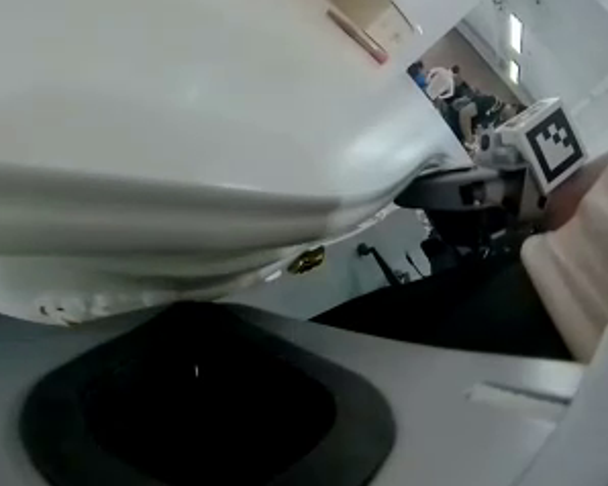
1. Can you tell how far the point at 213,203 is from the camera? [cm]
6.3 centimeters
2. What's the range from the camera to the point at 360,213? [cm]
12.9 centimeters
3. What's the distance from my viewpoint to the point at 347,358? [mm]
80 millimeters
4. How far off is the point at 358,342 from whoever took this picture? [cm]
8.8 centimeters
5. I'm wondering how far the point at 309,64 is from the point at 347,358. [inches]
5.6 inches
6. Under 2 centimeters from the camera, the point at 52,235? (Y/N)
N
